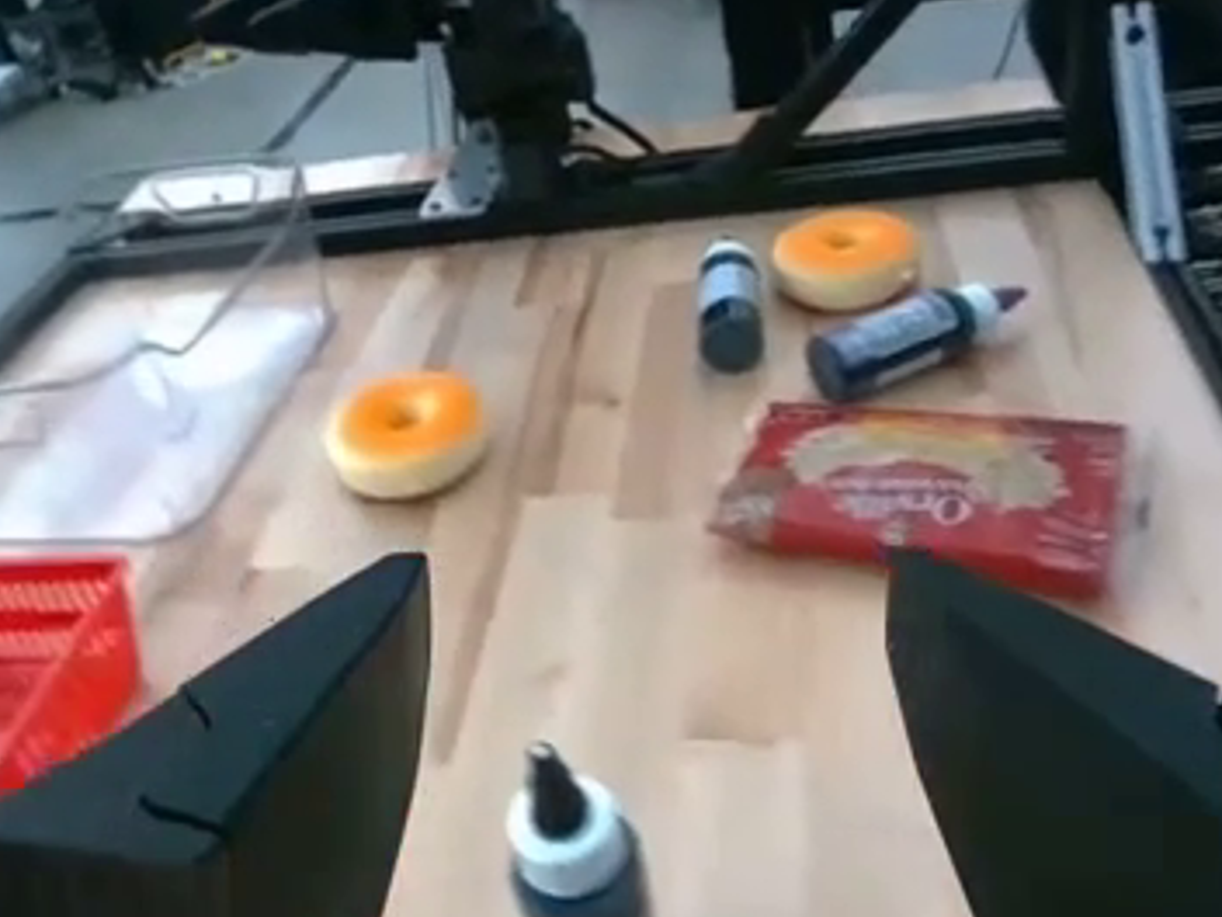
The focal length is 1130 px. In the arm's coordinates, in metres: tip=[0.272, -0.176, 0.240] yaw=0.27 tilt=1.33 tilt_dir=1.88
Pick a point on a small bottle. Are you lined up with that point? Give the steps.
Small bottle: at (571, 873)
Where the gripper would land if lowered vertically: below the picture
Gap right in the picture ~ -0.036 m
Gap up in the picture ~ 0.080 m
Picture right, in the arm's axes = (cos(yaw), sin(yaw)) = (cos(0.27), sin(0.27)) = (0.964, 0.267)
Picture up, in the arm's axes = (-sin(yaw), cos(yaw)) = (-0.267, 0.964)
Move = gap right * picture right + gap up * picture up = -0.036 * (0.964, 0.267) + 0.080 * (-0.267, 0.964) = (-0.056, 0.068) m
Goal = tip + move = (0.272, -0.176) + (-0.056, 0.068) = (0.216, -0.108) m
Distance to move = sqrt((-0.056)**2 + 0.068**2) = 0.088 m
Lined up (within 0.02 m)? 0.088 >= 0.02, so no
